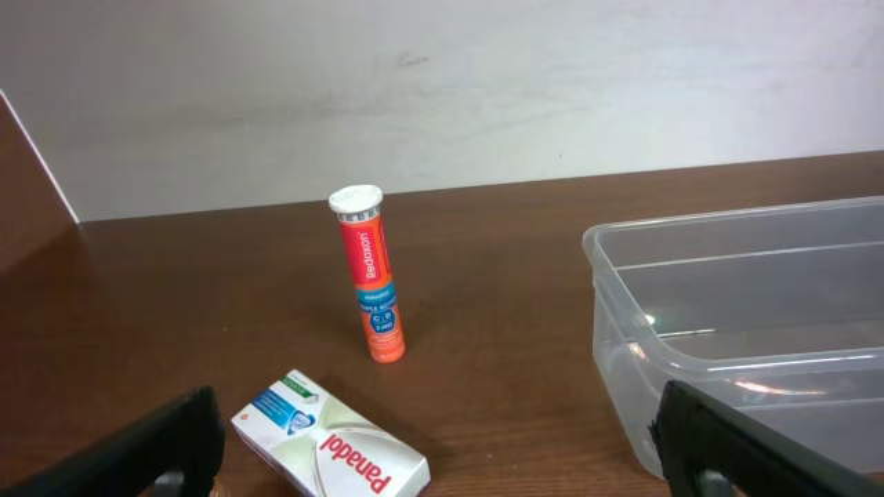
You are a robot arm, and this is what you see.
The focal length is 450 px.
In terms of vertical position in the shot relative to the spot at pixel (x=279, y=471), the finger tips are further up.
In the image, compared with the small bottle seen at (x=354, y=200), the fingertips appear lower.
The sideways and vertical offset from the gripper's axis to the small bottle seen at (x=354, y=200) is 54 millimetres left and 23 millimetres down.
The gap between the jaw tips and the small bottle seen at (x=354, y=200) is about 201 millimetres.
